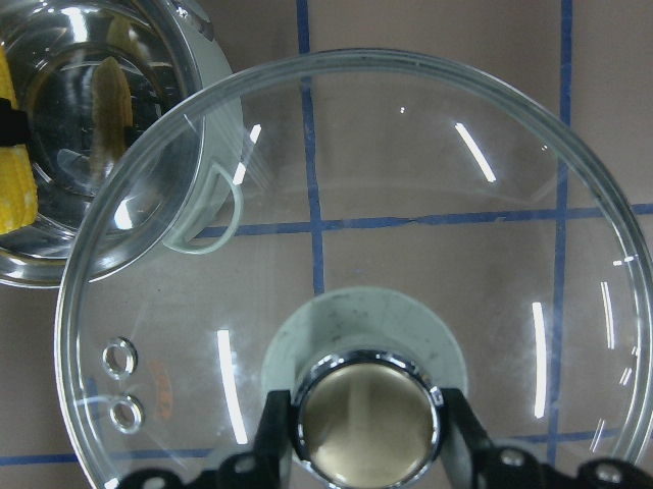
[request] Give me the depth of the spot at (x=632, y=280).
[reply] I'd estimate 153 millimeters.
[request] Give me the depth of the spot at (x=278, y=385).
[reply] I'd estimate 151 millimeters.
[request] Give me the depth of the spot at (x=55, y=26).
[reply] I'd estimate 385 millimeters.
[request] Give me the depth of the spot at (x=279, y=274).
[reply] I'd estimate 402 millimeters.
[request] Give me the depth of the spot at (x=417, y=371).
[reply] I'd estimate 136 millimeters.
